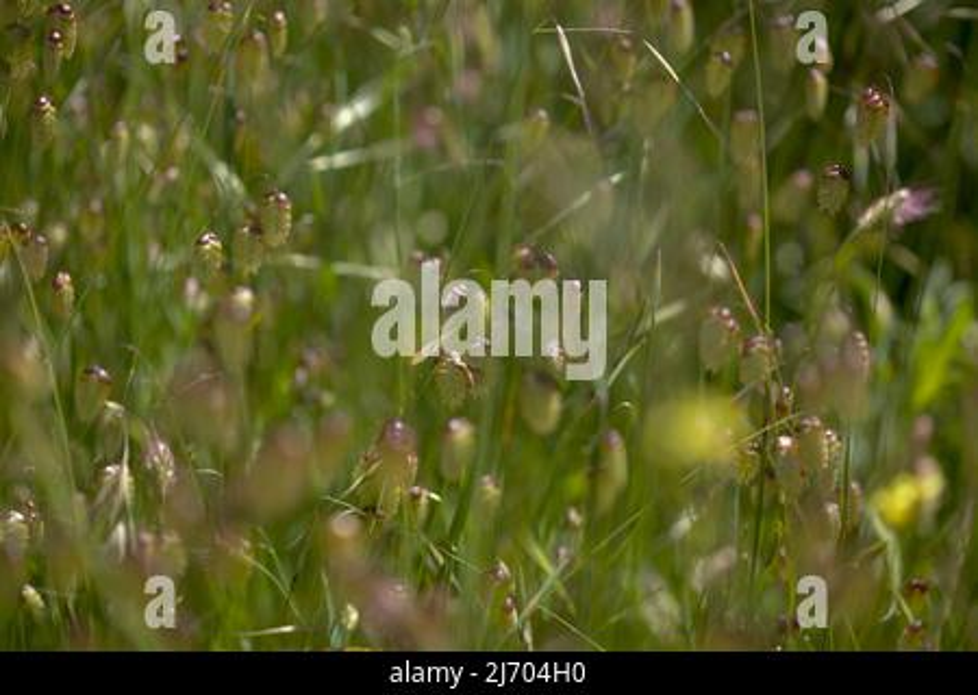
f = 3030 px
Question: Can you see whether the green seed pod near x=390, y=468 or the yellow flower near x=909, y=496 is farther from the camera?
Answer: The yellow flower.

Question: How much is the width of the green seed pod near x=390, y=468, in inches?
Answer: 0.4 inches.

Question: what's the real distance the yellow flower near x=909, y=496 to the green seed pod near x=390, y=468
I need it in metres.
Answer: 0.144 metres.

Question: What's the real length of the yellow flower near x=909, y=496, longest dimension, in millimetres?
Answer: 15 millimetres.

